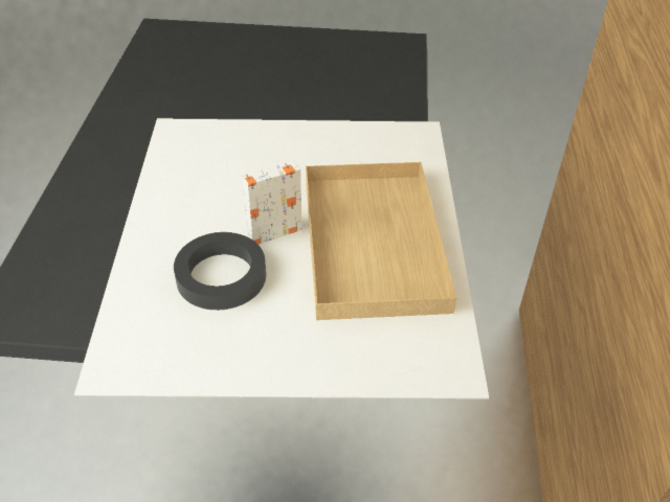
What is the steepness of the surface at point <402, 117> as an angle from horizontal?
About 3 degrees.

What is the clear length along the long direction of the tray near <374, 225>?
About 25.3 centimetres.

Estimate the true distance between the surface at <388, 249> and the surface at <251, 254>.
About 17.5 centimetres.

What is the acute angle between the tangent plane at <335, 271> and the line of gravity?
About 90 degrees.

